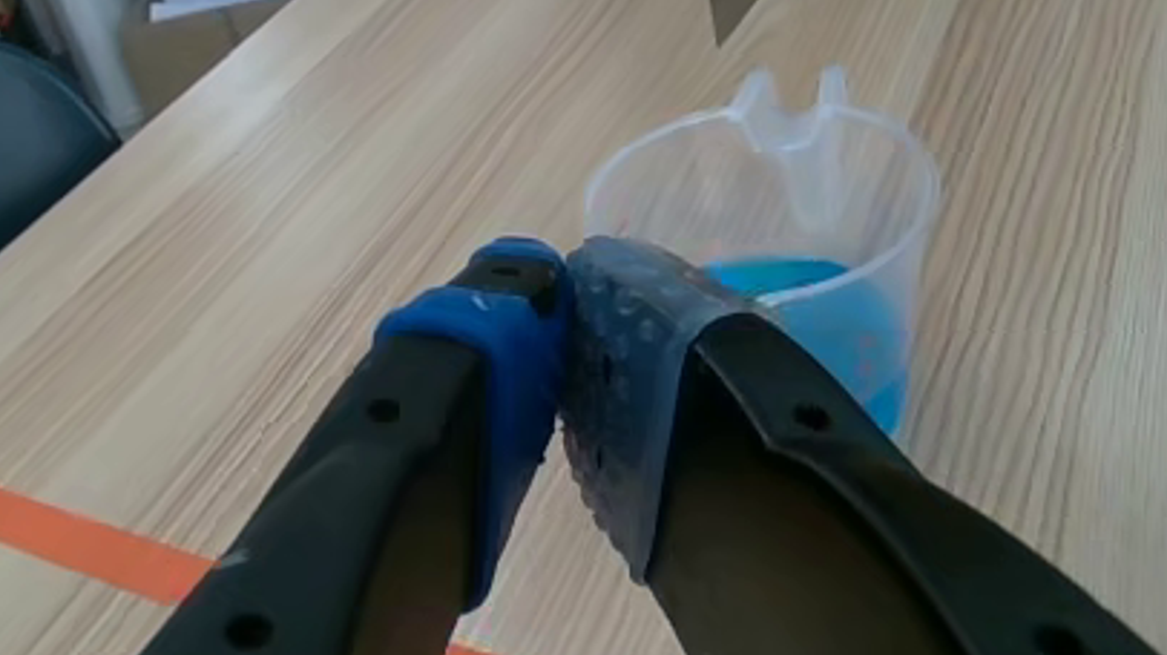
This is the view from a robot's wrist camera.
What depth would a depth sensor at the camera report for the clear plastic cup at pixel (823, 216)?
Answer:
32.6 cm
